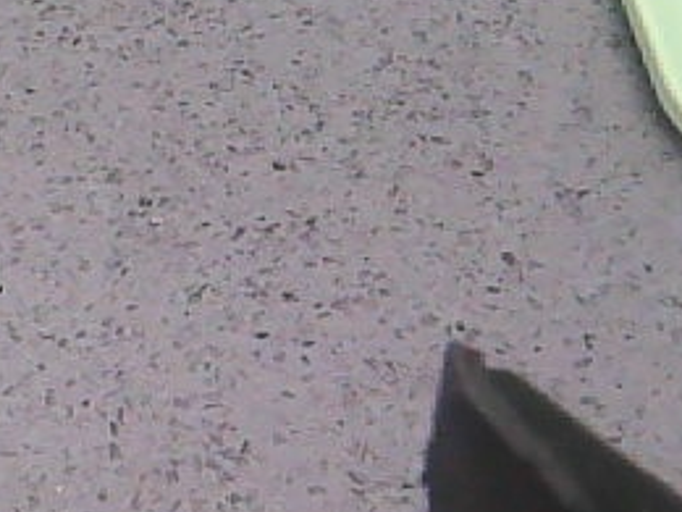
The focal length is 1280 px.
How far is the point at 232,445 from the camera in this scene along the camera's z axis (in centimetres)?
25.1

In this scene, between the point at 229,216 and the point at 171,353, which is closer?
the point at 171,353

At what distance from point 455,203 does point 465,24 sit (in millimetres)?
55

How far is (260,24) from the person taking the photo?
0.312 m

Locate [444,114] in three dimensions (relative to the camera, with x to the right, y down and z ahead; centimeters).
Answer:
(2.4, -3.3, 30.4)

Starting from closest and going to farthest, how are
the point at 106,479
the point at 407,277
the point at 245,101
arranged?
the point at 106,479
the point at 407,277
the point at 245,101

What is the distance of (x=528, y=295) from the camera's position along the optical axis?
280 mm

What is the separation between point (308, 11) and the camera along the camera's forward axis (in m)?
0.317

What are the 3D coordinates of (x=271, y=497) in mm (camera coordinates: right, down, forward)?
(-13, 45, 246)

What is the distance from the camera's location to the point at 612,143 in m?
0.306

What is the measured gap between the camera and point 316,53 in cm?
30.9

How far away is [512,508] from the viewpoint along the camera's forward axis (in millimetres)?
102

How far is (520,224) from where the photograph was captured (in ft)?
0.951

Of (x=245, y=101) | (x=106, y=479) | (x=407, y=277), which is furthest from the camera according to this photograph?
(x=245, y=101)

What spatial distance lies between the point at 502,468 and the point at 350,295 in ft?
0.556

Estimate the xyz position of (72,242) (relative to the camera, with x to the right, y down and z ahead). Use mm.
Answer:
(-57, -3, 271)

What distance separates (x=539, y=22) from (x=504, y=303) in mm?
83

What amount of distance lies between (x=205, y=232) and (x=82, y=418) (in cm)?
5.1

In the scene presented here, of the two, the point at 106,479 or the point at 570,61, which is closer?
the point at 106,479

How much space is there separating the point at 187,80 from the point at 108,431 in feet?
0.300

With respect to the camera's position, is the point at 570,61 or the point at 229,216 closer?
the point at 229,216

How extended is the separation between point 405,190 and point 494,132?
0.093 ft

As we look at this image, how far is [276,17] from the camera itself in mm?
314
